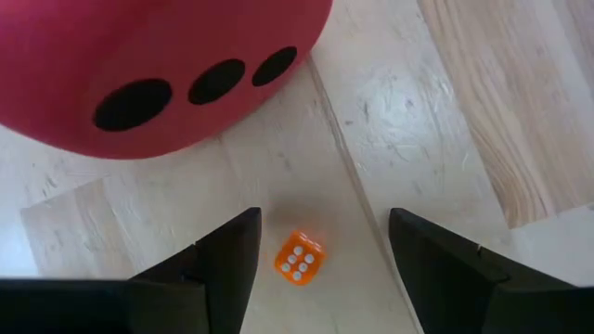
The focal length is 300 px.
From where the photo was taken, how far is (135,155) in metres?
0.083

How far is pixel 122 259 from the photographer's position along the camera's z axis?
0.390 feet

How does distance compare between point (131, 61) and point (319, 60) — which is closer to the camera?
point (131, 61)

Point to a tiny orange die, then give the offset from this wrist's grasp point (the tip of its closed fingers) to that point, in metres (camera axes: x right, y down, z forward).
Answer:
(299, 257), offset (-0.010, 0.014, 0.000)

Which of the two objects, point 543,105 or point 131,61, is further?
point 543,105

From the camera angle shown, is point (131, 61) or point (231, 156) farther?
point (231, 156)

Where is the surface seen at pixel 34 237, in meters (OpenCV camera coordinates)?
(-0.108, 0.029, 0.122)

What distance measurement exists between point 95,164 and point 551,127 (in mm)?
174

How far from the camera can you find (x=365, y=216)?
11.1cm

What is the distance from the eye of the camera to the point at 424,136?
0.110 metres

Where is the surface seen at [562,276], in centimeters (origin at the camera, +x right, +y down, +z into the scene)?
(9.3, 3.8, 10.5)

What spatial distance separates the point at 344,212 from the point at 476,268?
5.3 cm

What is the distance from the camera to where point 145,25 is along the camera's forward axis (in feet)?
0.153

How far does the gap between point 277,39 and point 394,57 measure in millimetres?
55

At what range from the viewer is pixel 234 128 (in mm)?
116

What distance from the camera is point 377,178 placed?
111 millimetres

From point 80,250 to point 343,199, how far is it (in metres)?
0.108

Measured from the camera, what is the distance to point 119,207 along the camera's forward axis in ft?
0.393
